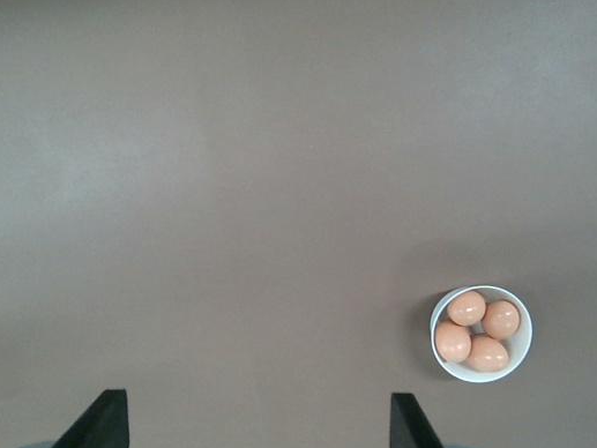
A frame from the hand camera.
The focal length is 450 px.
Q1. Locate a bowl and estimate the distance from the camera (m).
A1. <483, 333>, 0.540m

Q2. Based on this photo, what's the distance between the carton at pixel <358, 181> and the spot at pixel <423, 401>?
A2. This image doesn't seem to have a carton in it.

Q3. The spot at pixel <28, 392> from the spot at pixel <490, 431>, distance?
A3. 0.615m

